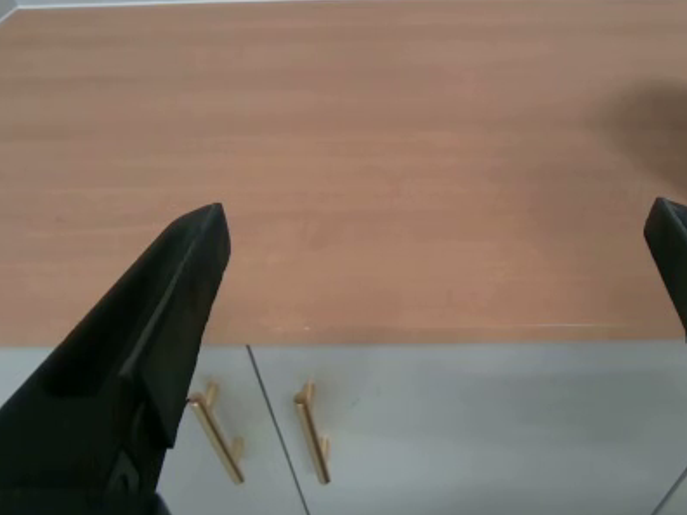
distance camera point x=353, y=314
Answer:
15.7 inches
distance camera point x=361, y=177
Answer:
20.2 inches
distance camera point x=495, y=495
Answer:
25.2 inches
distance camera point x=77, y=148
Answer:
23.0 inches
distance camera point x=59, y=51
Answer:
29.7 inches
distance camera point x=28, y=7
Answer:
34.5 inches
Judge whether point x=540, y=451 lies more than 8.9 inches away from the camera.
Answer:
yes
